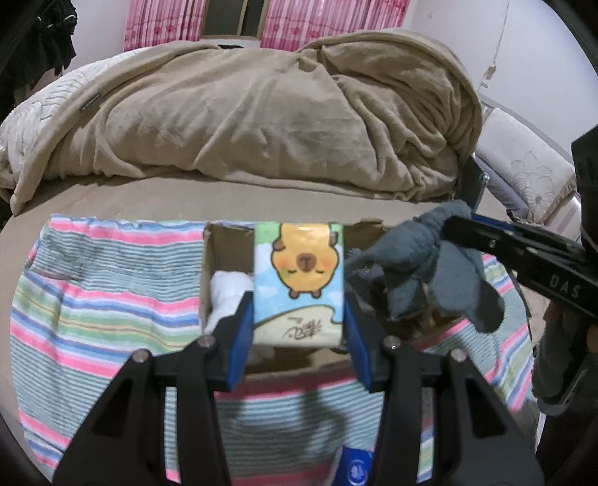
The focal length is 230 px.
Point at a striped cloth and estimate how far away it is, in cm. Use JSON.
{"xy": [102, 291], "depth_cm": 18.1}
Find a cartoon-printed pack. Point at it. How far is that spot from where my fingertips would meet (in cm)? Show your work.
Where the fingertips would meet: at (296, 301), depth ≈ 13.1 cm
Cartoon-printed pack: at (298, 294), depth ≈ 10.8 cm
Ahead = object depth - fingertip depth = 10.8 - 13.1 = -2.3 cm
Right of the fingertips ≈ 0.1 cm
Down from the fingertips ≈ -1.0 cm
Distance = √(ahead² + right² + down²) = √((-2.3)² + 0.1² + (-1.0)²) = 2.5 cm
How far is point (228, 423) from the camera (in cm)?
13.0
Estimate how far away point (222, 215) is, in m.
0.321
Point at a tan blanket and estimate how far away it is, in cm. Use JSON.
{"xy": [370, 113], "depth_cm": 38.3}
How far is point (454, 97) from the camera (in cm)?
33.2
